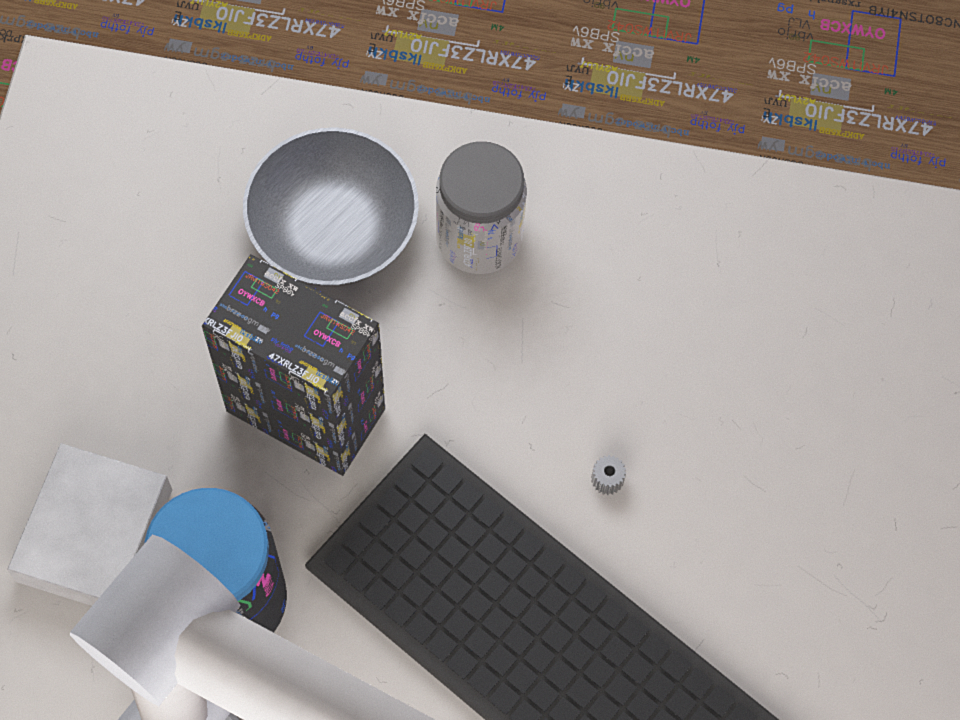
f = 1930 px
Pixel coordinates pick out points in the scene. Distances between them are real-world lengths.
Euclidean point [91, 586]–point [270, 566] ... 0.15 m
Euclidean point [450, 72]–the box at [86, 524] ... 1.05 m
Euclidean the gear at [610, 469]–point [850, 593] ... 0.19 m
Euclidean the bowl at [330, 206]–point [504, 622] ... 0.35 m
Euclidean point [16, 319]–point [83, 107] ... 0.18 m
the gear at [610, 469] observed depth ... 1.39 m
